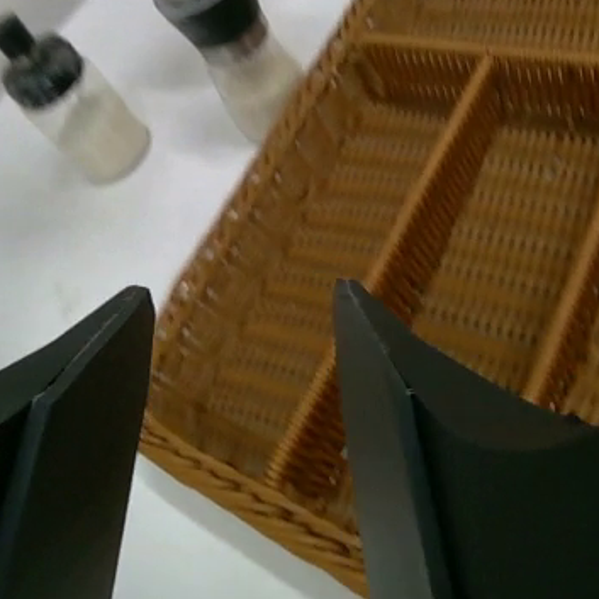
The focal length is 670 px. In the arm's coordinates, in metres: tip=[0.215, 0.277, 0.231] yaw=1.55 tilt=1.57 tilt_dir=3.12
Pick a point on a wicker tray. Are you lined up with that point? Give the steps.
Wicker tray: at (538, 138)
Going straight down, the gripper lands at: (447, 525)
Gap right in the image ≈ 0.091 m
Gap up in the image ≈ 0.197 m
Image right, in the arm's axes = (cos(yaw), sin(yaw)) = (cos(1.55), sin(1.55)) = (0.021, 1.000)
Image up, in the arm's axes = (-sin(yaw), cos(yaw)) = (-1.000, 0.021)
Move = gap right × image right + gap up × image up = 0.091 × (0.021, 1.000) + 0.197 × (-1.000, 0.021) = (-0.195, 0.095) m
New position = tip + move = (0.215, 0.277) + (-0.195, 0.095) = (0.020, 0.372) m
Distance to move = √((-0.195)² + 0.095²) = 0.217 m
Lined up (within 0.02 m)? 0.217 ≥ 0.02, so no
